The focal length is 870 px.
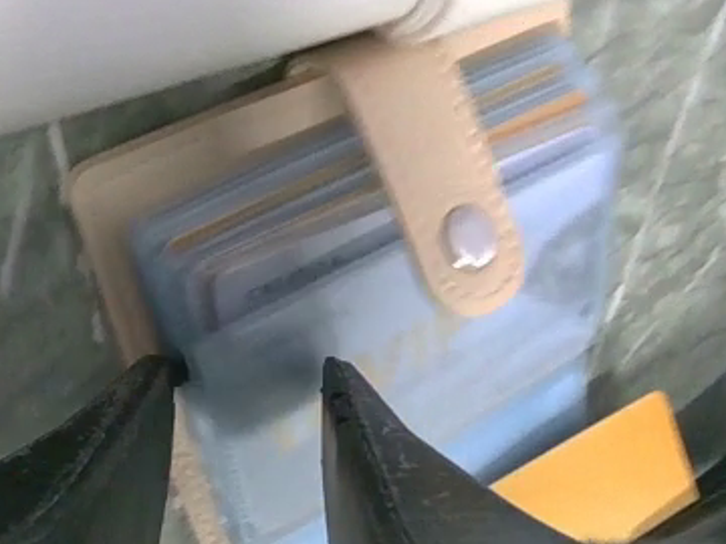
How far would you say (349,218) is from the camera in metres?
0.139

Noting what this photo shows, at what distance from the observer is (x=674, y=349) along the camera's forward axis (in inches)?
10.26

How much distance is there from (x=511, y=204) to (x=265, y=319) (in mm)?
52

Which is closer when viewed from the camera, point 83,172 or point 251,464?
point 83,172

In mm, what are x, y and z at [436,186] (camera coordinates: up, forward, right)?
(14, 141, 11)

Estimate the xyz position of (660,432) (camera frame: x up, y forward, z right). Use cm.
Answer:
(-3.9, 21.9, 7.2)

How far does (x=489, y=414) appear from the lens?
0.638 ft

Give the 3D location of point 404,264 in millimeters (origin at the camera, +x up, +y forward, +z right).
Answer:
(1, 149, 7)

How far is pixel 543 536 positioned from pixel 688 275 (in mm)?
188

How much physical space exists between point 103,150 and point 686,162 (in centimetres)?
15.5

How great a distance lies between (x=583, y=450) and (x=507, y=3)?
0.117m

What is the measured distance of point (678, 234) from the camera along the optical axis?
0.239 metres

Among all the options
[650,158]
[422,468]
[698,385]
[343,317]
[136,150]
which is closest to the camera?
[422,468]

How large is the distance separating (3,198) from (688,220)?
0.179 metres

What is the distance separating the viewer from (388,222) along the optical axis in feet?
0.474

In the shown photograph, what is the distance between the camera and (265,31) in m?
0.110

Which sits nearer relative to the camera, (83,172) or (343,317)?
(83,172)

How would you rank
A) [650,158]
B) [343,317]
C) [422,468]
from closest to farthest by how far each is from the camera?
[422,468] → [343,317] → [650,158]

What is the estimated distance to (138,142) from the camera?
0.127 metres

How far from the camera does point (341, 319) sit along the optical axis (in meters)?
0.148

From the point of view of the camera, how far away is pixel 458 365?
17.8 cm

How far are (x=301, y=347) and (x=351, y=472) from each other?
0.050 metres
